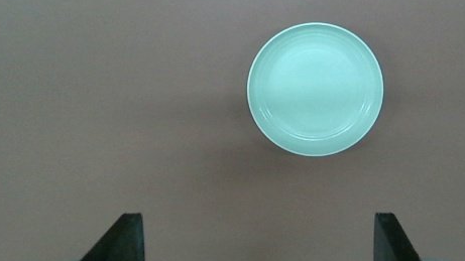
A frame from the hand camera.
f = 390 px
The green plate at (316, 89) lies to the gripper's right.
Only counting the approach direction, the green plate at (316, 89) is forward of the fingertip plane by 42 cm.
